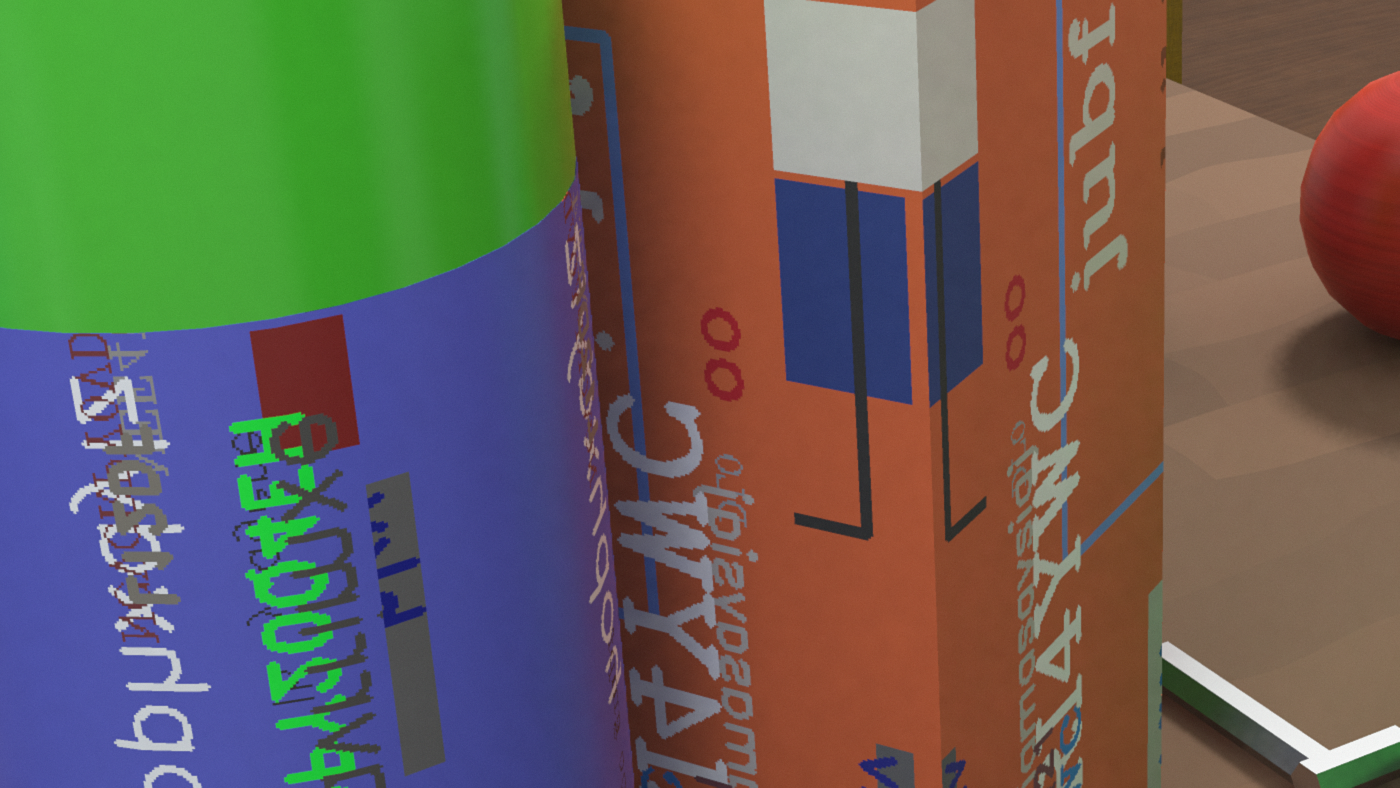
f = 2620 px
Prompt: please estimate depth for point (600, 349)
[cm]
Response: 32.5cm

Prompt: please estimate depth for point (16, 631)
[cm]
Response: 26.9cm

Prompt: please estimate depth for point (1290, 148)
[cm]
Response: 70.8cm

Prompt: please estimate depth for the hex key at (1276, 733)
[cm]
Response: 43.3cm

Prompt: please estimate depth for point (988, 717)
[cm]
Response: 33.1cm

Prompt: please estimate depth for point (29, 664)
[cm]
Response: 27.0cm

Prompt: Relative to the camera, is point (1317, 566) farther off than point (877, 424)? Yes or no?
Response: yes

